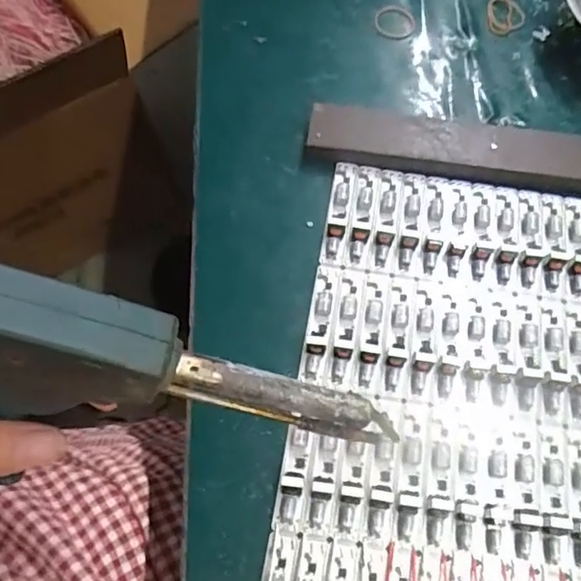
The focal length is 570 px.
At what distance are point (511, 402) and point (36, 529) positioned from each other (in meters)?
0.297

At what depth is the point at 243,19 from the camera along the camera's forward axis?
442 millimetres

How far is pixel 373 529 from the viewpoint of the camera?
281 millimetres

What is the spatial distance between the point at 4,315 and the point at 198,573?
6.70 inches

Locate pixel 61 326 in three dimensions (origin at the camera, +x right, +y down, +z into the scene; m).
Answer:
(-0.074, 0.012, 0.192)

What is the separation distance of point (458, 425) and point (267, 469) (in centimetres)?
10.6

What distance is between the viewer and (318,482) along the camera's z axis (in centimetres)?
28.3

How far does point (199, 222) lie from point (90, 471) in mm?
201

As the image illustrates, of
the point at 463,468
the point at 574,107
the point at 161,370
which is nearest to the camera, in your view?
the point at 161,370

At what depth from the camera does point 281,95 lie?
1.322 ft

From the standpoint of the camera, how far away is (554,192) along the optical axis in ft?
1.168

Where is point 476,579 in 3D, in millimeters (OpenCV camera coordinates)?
(92, 143, 272)

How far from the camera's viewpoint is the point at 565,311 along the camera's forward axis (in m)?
0.325

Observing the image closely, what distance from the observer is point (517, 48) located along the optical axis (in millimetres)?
412

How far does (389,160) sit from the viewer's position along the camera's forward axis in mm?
367

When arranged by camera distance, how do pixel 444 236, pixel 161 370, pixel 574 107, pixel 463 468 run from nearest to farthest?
1. pixel 161 370
2. pixel 463 468
3. pixel 444 236
4. pixel 574 107

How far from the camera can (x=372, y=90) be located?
15.63 inches

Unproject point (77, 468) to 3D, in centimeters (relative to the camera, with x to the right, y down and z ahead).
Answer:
(-15.3, 12.9, 42.7)

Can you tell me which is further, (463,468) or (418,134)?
(418,134)

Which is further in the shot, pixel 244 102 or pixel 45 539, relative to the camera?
pixel 244 102

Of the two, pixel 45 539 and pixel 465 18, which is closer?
pixel 45 539

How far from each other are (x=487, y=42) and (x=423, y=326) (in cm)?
23.5

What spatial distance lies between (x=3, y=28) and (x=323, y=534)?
3.222 ft
